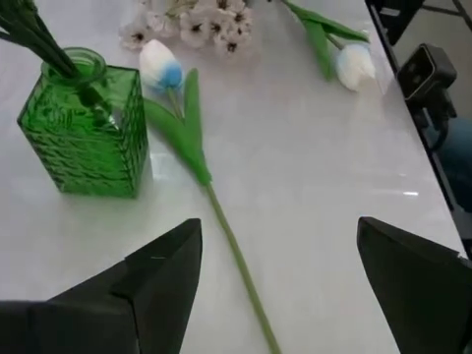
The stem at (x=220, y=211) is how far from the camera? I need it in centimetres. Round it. around 23 centimetres
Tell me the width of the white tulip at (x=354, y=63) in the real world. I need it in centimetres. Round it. around 3 centimetres
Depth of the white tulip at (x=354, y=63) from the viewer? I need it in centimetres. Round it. around 32 centimetres
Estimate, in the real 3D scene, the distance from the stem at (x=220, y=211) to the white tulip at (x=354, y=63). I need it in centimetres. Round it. around 21 centimetres
